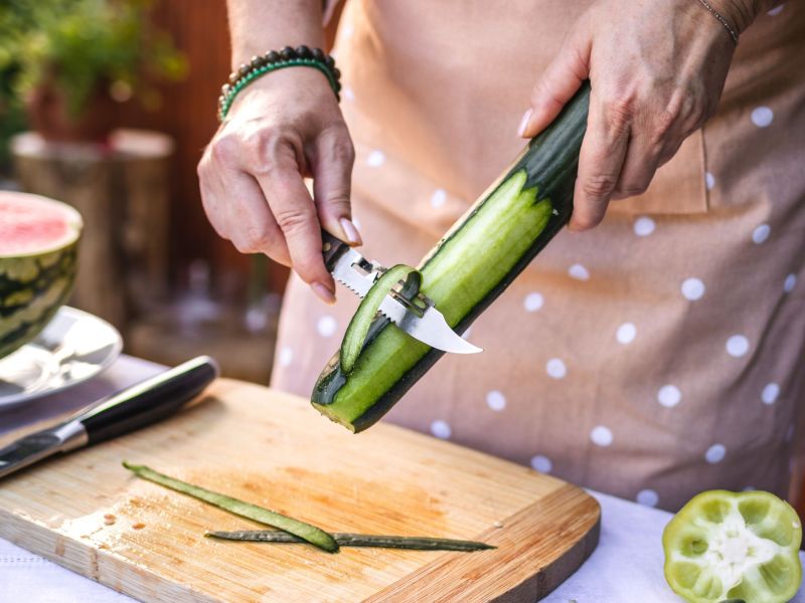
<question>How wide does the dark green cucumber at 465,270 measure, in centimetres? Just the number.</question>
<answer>4.3</answer>
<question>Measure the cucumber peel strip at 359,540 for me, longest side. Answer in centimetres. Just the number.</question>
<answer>15.9</answer>
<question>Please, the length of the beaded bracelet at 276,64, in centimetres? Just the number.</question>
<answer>7.2</answer>
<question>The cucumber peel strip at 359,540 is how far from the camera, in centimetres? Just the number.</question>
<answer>83.5</answer>
